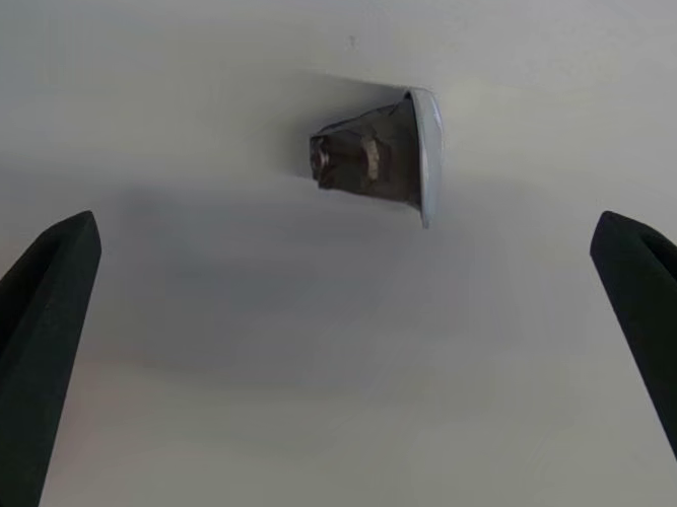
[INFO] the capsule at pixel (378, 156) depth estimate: 14.6 centimeters
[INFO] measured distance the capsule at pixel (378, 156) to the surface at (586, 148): 6.5 centimeters
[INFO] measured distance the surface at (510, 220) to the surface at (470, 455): 7.4 centimeters
